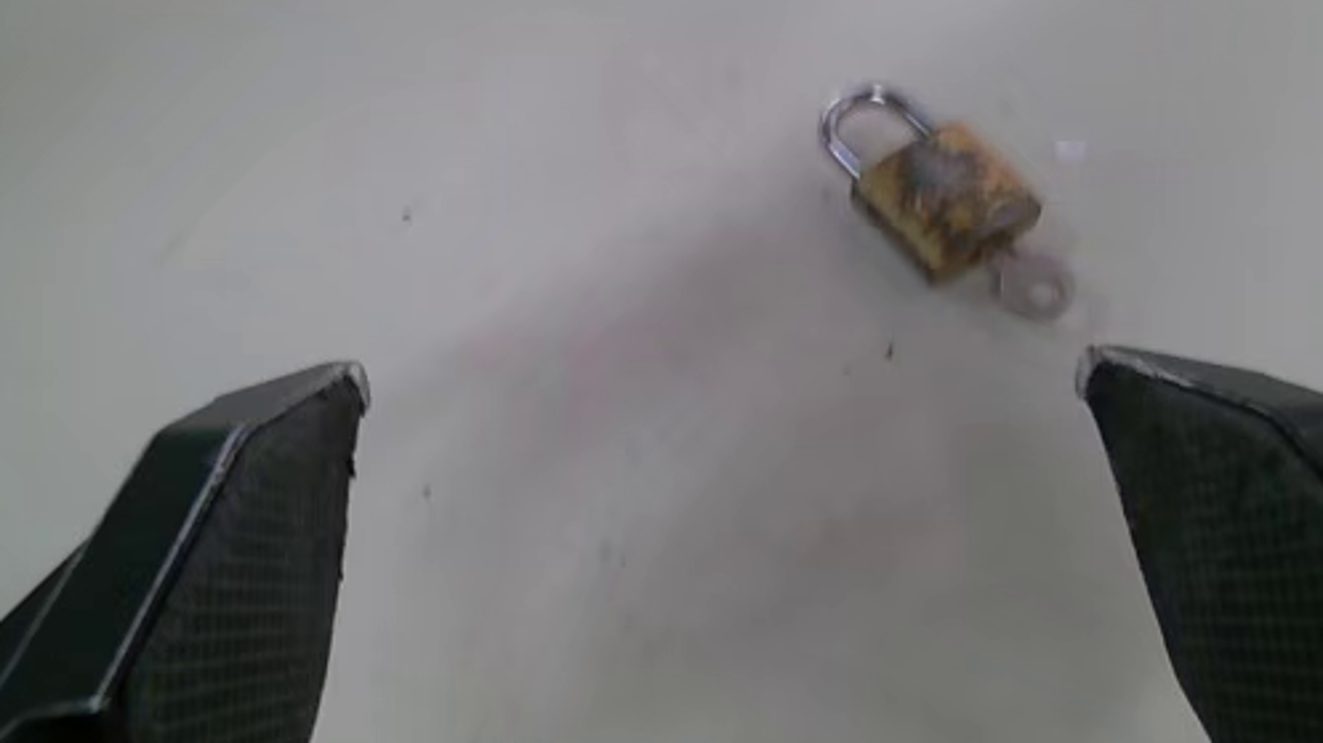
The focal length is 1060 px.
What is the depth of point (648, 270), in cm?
18.1
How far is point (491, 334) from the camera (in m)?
0.177
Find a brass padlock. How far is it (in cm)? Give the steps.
Location: (948, 195)
Edges: (904, 249), (999, 157)
Size in the image = √((999 - 904)² + (249 - 157)²) = 132 px
True size ≈ 2.3 cm
Depth = focal length × true size / size in the image = 1060 × 2.3 / 132 = 18.5 cm
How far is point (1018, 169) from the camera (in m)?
0.183
